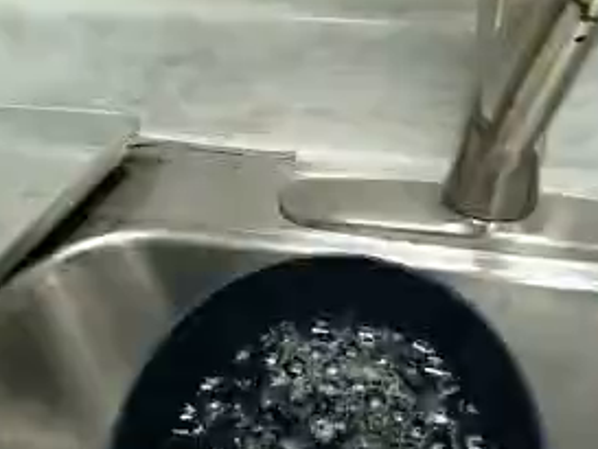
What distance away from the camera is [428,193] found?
0.348 metres

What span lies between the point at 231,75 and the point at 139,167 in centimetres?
9.6

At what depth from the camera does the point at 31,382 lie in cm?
30.5

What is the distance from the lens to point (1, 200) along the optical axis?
0.377 m

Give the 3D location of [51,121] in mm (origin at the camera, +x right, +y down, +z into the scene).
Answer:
(-186, -74, 431)

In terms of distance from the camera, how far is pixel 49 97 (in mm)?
457

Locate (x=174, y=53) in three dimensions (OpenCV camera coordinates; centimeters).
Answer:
(-8.9, -12.0, 41.7)

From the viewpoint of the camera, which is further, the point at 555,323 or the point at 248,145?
the point at 248,145

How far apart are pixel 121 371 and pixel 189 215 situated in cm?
11.5

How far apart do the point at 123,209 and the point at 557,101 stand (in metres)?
0.266

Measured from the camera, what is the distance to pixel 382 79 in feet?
1.272

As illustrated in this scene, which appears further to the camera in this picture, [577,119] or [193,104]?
[193,104]

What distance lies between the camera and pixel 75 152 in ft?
1.385

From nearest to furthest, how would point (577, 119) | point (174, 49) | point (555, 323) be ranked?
1. point (555, 323)
2. point (577, 119)
3. point (174, 49)

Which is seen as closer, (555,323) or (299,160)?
(555,323)

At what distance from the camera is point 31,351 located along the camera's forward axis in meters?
0.306

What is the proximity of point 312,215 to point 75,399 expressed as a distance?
193 millimetres

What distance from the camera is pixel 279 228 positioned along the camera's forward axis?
338 millimetres

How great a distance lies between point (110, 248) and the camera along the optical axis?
0.336 meters

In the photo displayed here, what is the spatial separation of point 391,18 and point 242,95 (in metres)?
0.119

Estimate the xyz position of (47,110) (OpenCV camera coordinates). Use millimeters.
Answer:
(-189, -82, 432)

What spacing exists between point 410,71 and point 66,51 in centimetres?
25.8

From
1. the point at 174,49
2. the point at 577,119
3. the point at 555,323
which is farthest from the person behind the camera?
the point at 174,49
